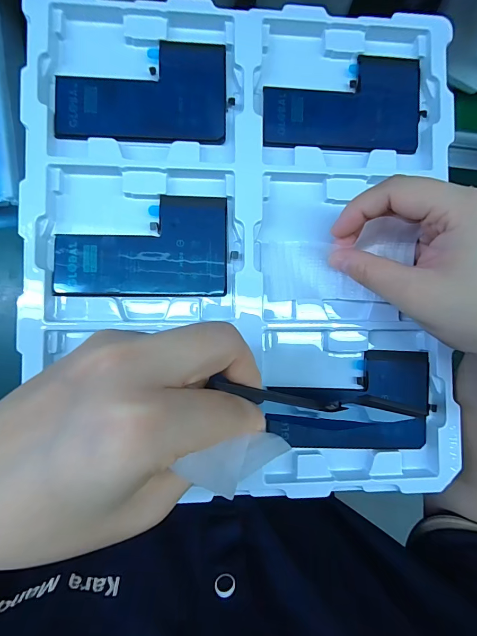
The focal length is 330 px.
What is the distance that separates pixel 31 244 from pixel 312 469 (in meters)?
0.229

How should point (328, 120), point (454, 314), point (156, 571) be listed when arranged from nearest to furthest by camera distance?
point (454, 314), point (156, 571), point (328, 120)

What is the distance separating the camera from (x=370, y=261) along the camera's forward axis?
195mm

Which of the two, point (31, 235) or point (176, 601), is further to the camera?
point (31, 235)

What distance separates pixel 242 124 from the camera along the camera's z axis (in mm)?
216

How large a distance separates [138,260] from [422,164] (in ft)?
0.675

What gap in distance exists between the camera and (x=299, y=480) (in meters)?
0.217

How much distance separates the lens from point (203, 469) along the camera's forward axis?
0.122 meters

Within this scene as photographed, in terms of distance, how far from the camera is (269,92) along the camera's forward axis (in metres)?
0.225

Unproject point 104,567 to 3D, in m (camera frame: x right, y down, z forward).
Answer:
(-0.077, 0.144, 0.191)

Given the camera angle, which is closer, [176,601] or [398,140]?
[176,601]

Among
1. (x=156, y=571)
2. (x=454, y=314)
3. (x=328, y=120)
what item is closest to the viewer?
(x=454, y=314)

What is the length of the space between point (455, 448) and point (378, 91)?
0.816 ft

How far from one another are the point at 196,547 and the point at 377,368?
0.165 meters

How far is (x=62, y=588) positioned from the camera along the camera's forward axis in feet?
0.581

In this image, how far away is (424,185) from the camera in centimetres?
16.5

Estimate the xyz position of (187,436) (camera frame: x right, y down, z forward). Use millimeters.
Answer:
(-17, 39, 109)

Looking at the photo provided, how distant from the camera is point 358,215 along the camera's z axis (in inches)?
7.52

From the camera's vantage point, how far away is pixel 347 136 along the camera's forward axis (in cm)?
22.8

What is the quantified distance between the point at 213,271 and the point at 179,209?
0.152ft

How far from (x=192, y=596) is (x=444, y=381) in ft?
0.663

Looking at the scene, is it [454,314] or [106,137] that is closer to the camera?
[454,314]

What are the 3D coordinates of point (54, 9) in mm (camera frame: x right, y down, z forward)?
(-116, -195, 210)
